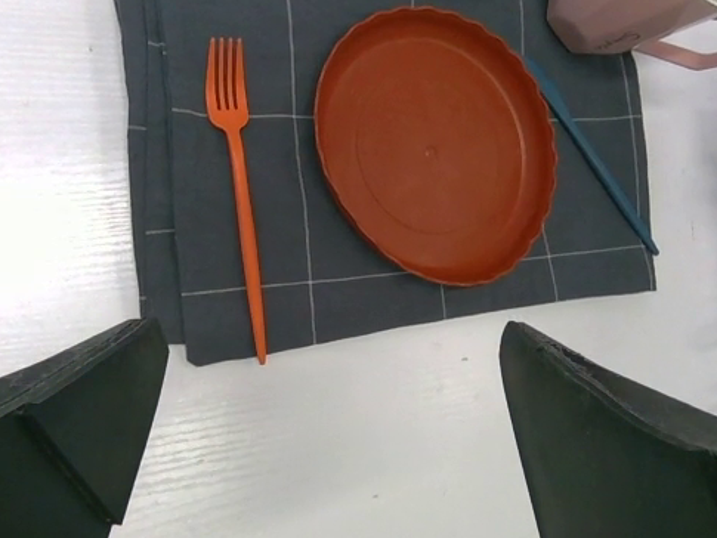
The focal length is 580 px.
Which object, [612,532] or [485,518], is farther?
[485,518]

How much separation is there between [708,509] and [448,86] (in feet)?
1.155

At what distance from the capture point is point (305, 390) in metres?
0.344

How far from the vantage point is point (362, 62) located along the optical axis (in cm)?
35.6

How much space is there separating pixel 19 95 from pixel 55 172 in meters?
0.042

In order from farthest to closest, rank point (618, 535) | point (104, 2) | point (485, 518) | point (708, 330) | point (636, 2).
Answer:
point (708, 330)
point (485, 518)
point (636, 2)
point (104, 2)
point (618, 535)

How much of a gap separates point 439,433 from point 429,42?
0.839 ft

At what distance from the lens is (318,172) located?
34.1 cm

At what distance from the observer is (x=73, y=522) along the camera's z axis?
0.338 feet

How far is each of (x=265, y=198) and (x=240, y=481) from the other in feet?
0.528

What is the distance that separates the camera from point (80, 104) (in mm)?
300

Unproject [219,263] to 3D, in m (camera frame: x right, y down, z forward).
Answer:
(-0.076, -0.003, 0.316)

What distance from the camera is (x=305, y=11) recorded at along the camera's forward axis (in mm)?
341

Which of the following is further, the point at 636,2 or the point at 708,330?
the point at 708,330

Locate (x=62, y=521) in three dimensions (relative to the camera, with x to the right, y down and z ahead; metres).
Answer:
(-0.052, 0.044, 0.099)

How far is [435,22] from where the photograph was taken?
0.371 m

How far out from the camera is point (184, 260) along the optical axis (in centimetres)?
30.7

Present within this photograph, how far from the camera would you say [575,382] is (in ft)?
0.331

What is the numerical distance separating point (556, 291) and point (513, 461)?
121mm

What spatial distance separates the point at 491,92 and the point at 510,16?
2.33 inches

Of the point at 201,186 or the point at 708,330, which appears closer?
the point at 201,186

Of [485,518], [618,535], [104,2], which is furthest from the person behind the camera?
[485,518]

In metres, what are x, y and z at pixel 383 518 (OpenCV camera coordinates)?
(0.016, 0.155, 0.361)
